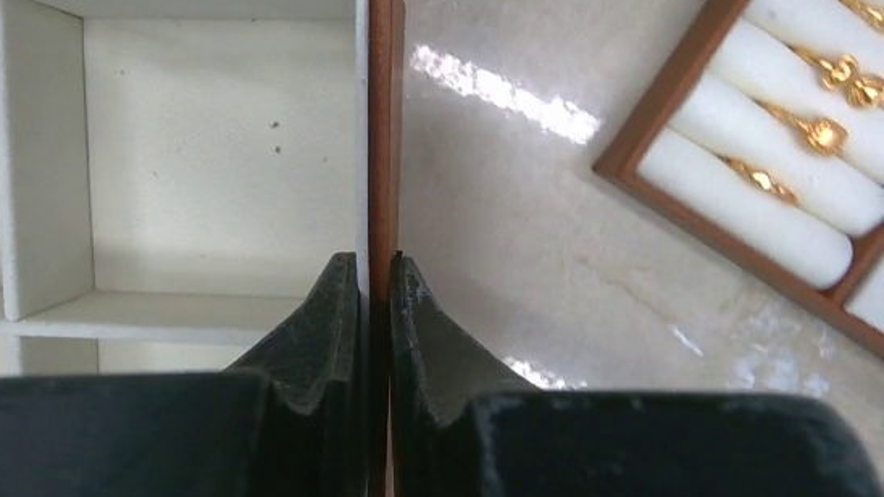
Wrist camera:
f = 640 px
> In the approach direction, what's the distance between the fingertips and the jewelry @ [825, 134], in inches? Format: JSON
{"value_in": 0.9}
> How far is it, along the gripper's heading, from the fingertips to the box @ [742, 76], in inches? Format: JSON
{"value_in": 1.4}
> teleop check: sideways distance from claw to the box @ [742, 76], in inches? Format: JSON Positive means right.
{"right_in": 3.5}
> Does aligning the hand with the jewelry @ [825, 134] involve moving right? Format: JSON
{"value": true}
